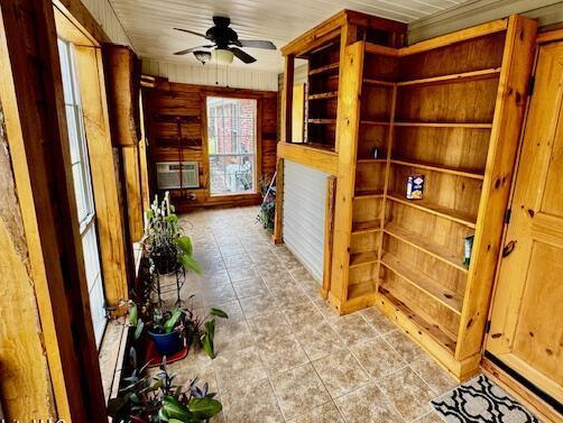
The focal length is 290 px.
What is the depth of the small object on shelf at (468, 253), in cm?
192.4
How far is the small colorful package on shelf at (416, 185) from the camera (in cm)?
235.2
